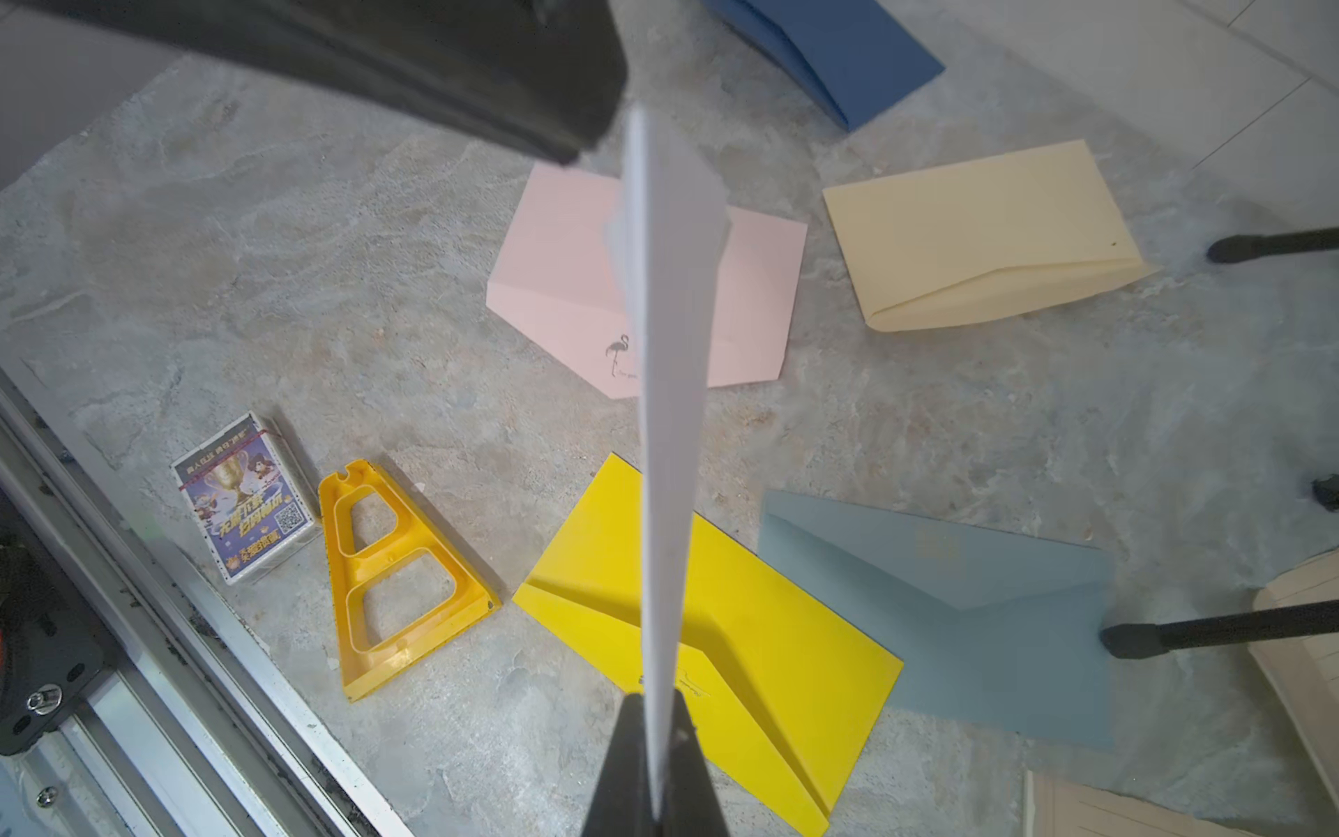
Input: Suppose the robot is aiming for the pink envelope at [555, 291] but is positioned above the dark blue envelope at [839, 44] by mistake. To fix this, should it move left or right?
Output: left
Input: If a cursor that belongs on the dark blue envelope at [839, 44] sat on the pink envelope at [555, 291] instead, which way would it be off, right or left?
Output: left
Input: Reading the picture as a north-up map, is the dark blue envelope at [839, 44] further south than the yellow envelope at [997, 236]?
Output: no
Input: Reading the image line by line, starting at the top like a page of text, which of the dark blue envelope at [839, 44] or the pink envelope at [555, 291] comes earlier?
Output: the dark blue envelope
